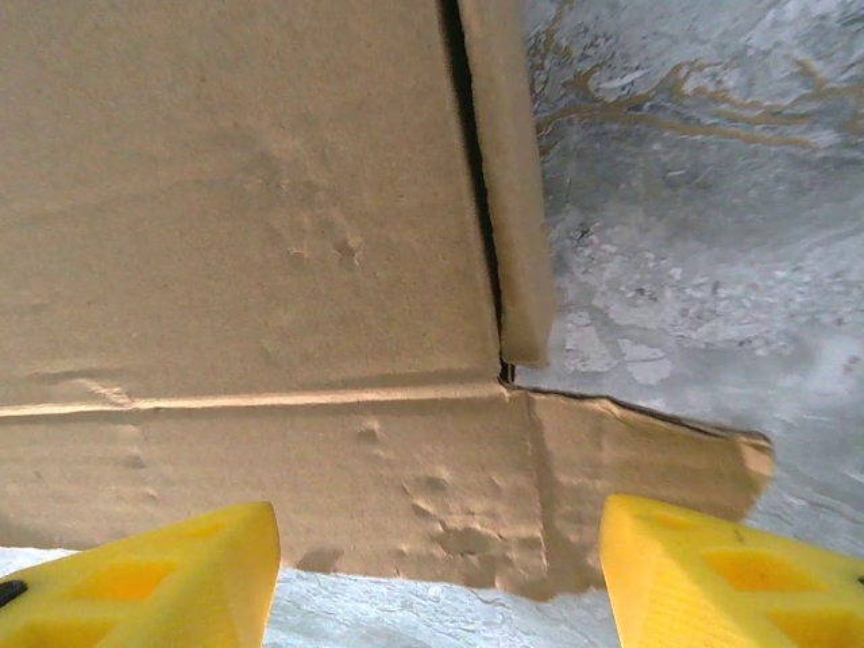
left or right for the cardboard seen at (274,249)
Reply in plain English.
To bring the tool in line with the cardboard, nudge it left.

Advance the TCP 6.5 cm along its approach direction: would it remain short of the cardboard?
no

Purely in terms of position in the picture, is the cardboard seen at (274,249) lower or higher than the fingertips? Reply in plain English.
In the picture, the cardboard seen at (274,249) appears higher than the fingertips.

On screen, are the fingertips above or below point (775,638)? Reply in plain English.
In the camera image, the fingertips are above point (775,638).

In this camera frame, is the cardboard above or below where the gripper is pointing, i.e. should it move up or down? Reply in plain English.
In the camera picture, the jaws need to travel toward the cardboard by going up.

